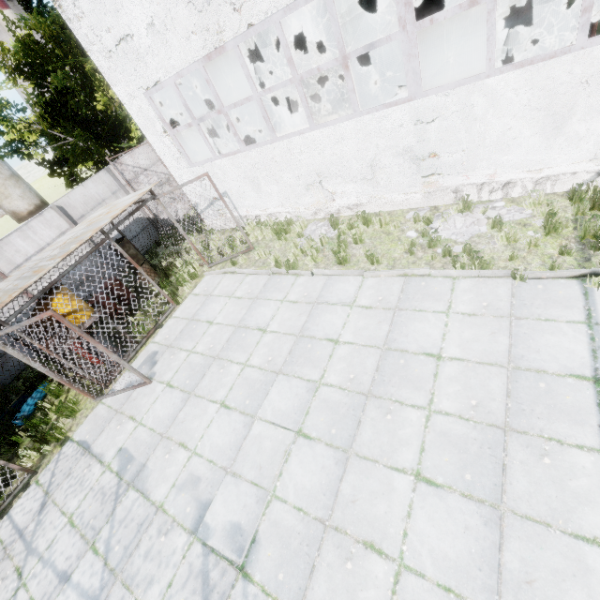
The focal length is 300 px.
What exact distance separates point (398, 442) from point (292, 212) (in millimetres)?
8281

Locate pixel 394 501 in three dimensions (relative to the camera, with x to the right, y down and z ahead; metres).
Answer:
(1.29, 2.75, 4.10)

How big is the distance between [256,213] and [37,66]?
472 inches

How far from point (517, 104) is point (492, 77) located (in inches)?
29.2

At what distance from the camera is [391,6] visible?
30.5 ft

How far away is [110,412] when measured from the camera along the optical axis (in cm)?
768

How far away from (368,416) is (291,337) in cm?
261

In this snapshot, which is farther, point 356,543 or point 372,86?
point 372,86

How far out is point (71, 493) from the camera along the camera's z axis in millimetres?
6359

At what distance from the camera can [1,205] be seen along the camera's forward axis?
43.7m

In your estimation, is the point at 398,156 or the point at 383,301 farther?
the point at 398,156

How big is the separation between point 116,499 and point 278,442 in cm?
351

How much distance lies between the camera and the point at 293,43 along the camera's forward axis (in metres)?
17.4

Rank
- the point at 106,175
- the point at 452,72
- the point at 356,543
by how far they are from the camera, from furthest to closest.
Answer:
the point at 106,175 > the point at 452,72 > the point at 356,543

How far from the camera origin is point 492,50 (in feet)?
18.4

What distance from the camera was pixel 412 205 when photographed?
338 inches

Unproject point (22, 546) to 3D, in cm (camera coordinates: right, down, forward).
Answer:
(-548, 487, 593)

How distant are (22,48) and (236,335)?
15604 mm

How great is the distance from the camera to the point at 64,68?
13.7m

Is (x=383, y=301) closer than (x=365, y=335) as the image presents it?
No

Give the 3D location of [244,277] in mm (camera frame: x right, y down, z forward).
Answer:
(-1784, -735, 9594)

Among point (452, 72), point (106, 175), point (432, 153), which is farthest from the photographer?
point (106, 175)

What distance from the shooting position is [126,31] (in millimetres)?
8250
